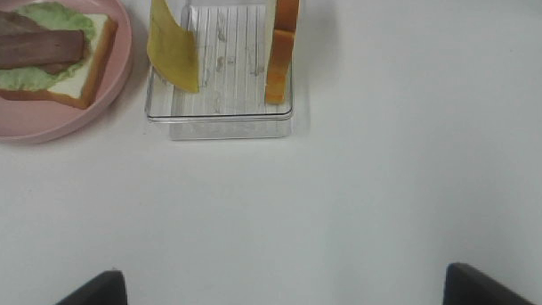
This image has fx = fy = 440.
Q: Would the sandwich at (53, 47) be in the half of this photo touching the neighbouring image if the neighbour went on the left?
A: yes
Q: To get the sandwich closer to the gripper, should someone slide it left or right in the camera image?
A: right
